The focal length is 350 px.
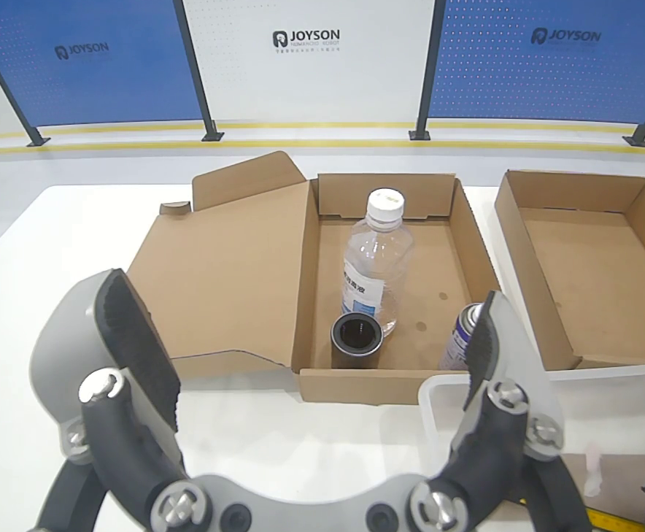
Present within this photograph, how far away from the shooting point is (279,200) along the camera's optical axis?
51.4cm

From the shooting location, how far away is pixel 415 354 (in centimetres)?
39.7

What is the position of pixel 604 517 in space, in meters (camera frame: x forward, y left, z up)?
(0.277, -0.240, -0.212)

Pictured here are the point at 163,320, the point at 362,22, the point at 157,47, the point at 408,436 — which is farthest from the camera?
the point at 157,47

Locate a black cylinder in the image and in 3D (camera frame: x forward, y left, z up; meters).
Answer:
[357, 341], at (0.351, -0.035, -0.076)

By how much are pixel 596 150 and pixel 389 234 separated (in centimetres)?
258.1

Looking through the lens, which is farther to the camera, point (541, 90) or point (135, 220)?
point (541, 90)

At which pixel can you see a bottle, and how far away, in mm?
(377, 268), 321 mm

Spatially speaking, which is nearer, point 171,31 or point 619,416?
point 619,416

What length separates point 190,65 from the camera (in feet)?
7.272

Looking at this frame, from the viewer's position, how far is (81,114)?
8.256 feet

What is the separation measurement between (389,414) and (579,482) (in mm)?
178

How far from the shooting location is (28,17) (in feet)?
6.605

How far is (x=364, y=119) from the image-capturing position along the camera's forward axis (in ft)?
7.883

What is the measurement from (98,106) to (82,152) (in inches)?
14.25

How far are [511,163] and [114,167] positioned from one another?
100.26 inches

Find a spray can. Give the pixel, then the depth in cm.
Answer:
(459, 333), 32.2 cm

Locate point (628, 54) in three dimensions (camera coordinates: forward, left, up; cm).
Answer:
(195.4, -176.5, 122.3)

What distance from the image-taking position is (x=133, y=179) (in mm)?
2171

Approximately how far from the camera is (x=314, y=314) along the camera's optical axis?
43.6 cm
